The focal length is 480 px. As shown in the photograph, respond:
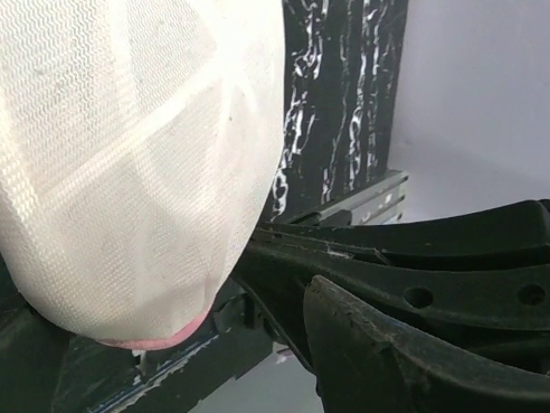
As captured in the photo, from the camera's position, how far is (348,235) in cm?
19.2

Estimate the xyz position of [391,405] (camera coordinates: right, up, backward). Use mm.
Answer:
(21, -36, -90)

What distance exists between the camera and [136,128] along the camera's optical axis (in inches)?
3.97

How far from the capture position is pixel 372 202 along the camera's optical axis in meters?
0.65

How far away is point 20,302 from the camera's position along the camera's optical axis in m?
0.11

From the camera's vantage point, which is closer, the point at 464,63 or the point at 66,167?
the point at 66,167

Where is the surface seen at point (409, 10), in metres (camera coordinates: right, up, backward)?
(0.161, 0.239, -0.635)

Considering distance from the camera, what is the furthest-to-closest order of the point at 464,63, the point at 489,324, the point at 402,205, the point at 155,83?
the point at 402,205
the point at 464,63
the point at 489,324
the point at 155,83

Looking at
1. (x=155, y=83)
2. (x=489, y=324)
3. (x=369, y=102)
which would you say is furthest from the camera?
(x=369, y=102)

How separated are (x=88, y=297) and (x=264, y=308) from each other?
4.28 inches

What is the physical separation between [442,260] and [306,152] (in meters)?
0.29

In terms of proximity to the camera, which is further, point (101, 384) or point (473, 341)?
point (101, 384)

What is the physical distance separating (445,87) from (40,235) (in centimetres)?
64.7

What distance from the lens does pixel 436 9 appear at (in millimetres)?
643

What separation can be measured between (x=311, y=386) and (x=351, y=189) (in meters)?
0.25

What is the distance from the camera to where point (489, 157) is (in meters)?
0.66

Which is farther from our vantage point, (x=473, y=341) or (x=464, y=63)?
(x=464, y=63)

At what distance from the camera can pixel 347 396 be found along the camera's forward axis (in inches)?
4.49

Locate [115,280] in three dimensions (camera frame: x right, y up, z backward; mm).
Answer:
(-37, -17, -107)

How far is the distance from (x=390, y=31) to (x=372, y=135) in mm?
117

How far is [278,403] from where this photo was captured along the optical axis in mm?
537

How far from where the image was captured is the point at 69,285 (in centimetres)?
9.7

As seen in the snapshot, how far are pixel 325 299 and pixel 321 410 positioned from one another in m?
0.59
